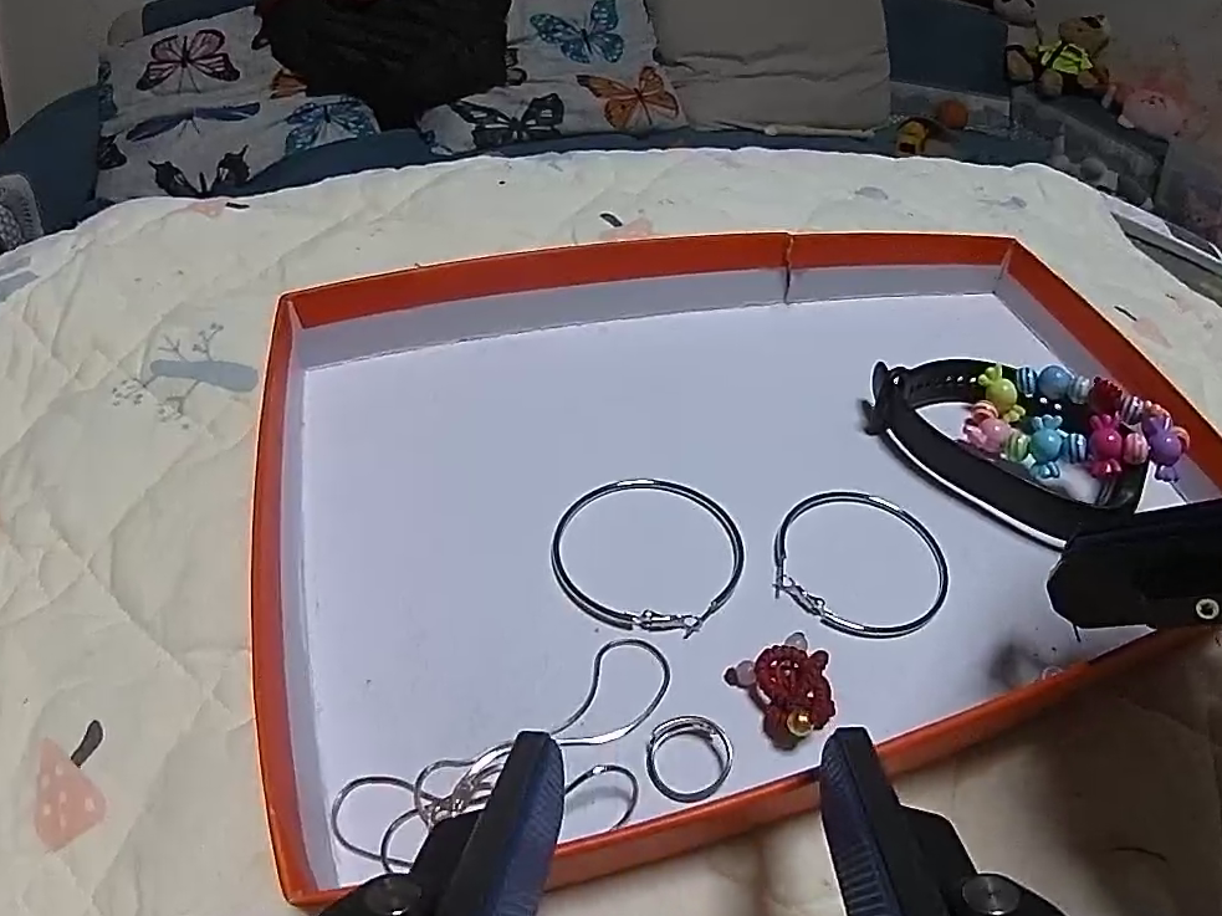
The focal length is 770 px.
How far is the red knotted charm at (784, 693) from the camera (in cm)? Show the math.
Real size: about 1.9 cm
Endpoints: (760, 710), (827, 665)
Apparent size = sqrt((827 - 760)^2 + (710 - 665)^2) = 81 px
Depth = focal length * real size / apparent size = 770 * 1.9 / 81 = 18.1 cm
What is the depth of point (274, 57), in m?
1.107
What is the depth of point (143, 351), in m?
0.234
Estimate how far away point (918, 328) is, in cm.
29.1
